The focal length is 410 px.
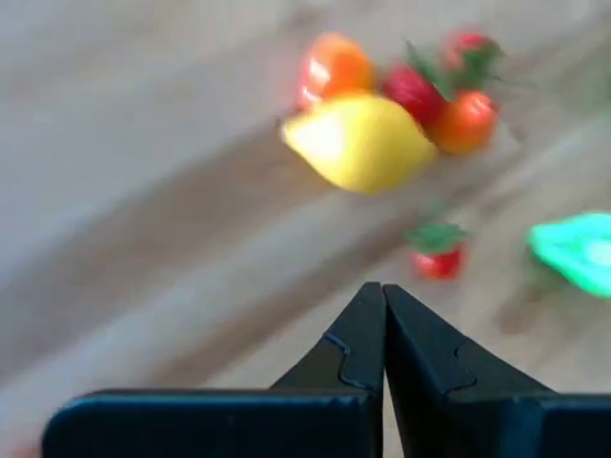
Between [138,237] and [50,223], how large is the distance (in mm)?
35

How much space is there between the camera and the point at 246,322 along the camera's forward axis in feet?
0.615

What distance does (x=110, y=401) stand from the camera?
36 millimetres

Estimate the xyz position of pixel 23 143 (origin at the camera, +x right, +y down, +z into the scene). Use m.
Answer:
(-0.119, -0.036, 0.184)

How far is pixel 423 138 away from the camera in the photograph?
0.592ft

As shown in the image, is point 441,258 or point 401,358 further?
point 441,258

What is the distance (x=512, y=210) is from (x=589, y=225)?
0.132 ft

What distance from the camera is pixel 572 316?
0.701ft

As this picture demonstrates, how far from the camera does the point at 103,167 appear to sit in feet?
0.615

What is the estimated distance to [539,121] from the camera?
0.228 meters

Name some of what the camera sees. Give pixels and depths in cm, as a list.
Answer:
- lemon (363, 140): 17.0 cm
- strawberry (439, 248): 19.0 cm

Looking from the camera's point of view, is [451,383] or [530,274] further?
[530,274]

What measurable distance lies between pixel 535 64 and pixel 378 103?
0.423 ft

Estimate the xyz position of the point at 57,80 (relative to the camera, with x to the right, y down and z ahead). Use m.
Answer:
(-0.108, -0.065, 0.189)

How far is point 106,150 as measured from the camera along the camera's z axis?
18.8 centimetres

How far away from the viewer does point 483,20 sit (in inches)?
9.08

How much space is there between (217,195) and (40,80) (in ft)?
0.294

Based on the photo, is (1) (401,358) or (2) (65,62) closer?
(1) (401,358)
